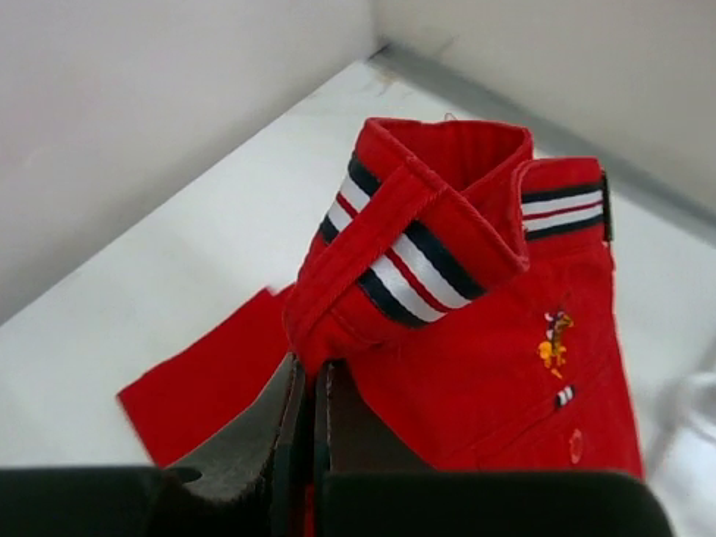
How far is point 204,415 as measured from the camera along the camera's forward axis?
50.6 cm

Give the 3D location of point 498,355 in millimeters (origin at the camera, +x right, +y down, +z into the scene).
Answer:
(41, 26, 171)

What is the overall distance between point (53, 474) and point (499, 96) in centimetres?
72.0

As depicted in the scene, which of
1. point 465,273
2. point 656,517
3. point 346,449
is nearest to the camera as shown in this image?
point 656,517

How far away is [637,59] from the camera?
54.2 centimetres

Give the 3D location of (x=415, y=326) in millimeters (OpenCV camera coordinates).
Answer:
(12, 12, 124)

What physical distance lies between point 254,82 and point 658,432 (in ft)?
1.761

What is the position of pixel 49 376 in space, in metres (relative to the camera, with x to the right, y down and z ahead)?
(-0.306, 0.107, 0.558)

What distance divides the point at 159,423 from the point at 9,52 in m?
0.344

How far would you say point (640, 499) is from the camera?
0.033 m

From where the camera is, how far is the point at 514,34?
0.629m

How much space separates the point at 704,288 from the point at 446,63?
1.313 ft

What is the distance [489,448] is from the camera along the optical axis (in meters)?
0.167

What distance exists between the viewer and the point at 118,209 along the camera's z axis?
643mm

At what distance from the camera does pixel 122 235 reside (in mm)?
652

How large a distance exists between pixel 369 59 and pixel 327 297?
70.2 centimetres

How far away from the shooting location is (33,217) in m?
0.581

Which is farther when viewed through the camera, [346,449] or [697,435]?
[697,435]

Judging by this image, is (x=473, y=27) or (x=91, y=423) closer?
(x=91, y=423)

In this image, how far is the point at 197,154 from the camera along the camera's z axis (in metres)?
0.673

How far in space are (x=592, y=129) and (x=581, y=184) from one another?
504 mm

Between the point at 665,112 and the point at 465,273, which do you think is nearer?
the point at 465,273

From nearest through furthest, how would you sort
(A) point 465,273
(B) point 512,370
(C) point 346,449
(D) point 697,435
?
(C) point 346,449 < (A) point 465,273 < (B) point 512,370 < (D) point 697,435
